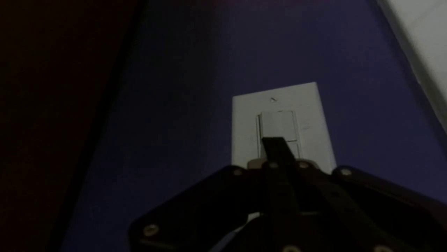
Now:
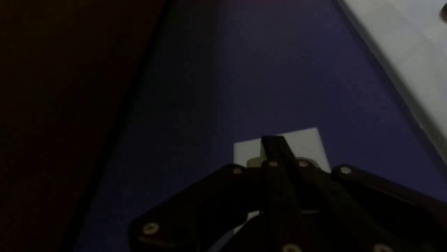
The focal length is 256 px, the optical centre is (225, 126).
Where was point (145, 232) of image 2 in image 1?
on the gripper
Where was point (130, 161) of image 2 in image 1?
[129, 111]
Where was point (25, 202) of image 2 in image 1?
[29, 148]
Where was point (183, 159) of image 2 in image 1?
[181, 110]
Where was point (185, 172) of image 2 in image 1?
[183, 122]
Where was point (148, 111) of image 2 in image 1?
[145, 62]
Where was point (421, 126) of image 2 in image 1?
[418, 81]
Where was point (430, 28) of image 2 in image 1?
out of view
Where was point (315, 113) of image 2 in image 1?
[315, 66]
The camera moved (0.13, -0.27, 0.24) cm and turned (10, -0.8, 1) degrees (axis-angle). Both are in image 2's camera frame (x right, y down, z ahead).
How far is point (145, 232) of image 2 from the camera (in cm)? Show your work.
Match in image 1: it moves with the camera, so can't triangulate
Estimated depth ≈ 8.3 cm
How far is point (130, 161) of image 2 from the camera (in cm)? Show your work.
Match in image 1: (129, 111)
Lens distortion: small
Corrected for the turn = (129, 111) rotated by (-10, 0.8, -1) degrees = (133, 157)
Shift in y = 157 − 161 = -4 px, too small to triangulate
Estimated depth ≈ 28.1 cm
